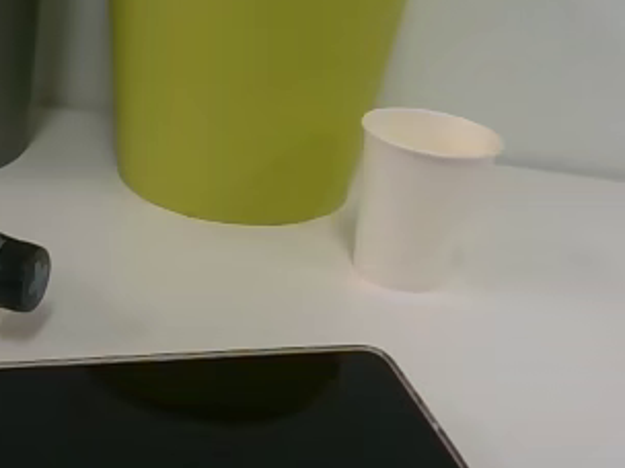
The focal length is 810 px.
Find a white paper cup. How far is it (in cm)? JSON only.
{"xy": [420, 187], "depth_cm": 39.5}
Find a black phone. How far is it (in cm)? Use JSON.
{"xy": [15, 460], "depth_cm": 24.3}
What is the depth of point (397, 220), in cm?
41.2
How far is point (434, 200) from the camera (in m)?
0.398
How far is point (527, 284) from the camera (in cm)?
45.6
